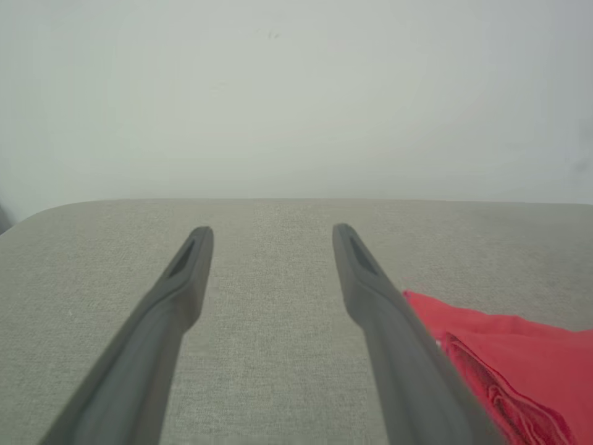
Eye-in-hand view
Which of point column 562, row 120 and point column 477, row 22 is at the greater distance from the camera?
point column 562, row 120

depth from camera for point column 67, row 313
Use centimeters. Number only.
27.3

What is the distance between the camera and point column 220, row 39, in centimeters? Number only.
54.1

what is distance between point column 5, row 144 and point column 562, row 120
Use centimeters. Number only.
124.3

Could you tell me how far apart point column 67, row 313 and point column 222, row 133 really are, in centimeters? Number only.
45.4

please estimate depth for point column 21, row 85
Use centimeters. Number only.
55.3

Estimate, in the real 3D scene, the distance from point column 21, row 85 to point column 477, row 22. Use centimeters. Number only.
90.2

